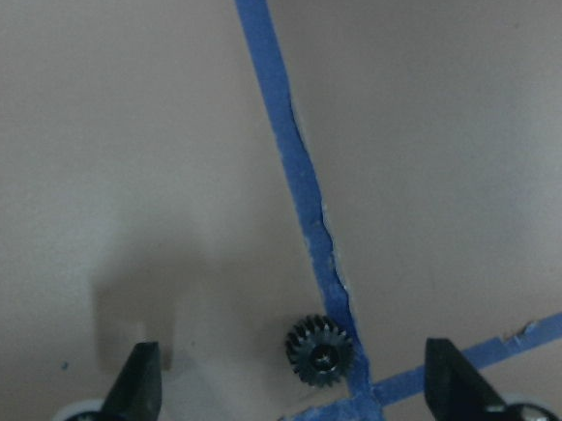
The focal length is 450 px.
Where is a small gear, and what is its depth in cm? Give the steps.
Location: (320, 348)
Edge pixels: (296, 324), (341, 376)
Size in the image = √((341 − 296)² + (376 − 324)²) = 69 px
Physical size ≈ 2.4 cm
Distance = focal length × physical size ÷ size in the image = 450 × 2.4 ÷ 69 = 15.7 cm
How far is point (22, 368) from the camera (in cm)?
14.6
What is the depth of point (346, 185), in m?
0.152
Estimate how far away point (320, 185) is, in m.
0.151
